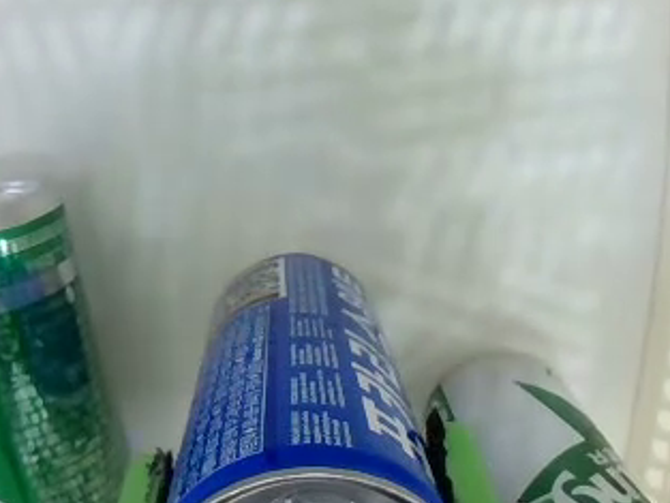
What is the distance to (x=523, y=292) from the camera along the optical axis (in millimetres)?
249

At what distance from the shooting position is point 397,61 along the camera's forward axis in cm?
22.3

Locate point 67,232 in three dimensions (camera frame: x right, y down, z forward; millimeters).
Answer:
(-74, -5, 207)

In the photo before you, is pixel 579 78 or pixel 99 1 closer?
pixel 99 1

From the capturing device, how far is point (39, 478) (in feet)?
0.653

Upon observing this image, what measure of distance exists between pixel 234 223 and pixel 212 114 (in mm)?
34

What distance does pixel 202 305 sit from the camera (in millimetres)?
239

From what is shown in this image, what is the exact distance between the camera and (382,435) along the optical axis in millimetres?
114

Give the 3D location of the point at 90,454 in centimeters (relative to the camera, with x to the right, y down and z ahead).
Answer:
(-6.9, 5.9, 21.0)

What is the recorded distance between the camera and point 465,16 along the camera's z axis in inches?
8.71

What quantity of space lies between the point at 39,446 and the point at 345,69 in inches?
5.42

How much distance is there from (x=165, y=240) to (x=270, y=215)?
3.3 cm

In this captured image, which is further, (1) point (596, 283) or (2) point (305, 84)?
(1) point (596, 283)

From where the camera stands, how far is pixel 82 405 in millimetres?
206

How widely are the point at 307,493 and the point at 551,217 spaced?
6.48 inches

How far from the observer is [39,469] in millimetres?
198

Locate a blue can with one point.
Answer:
[302, 427]
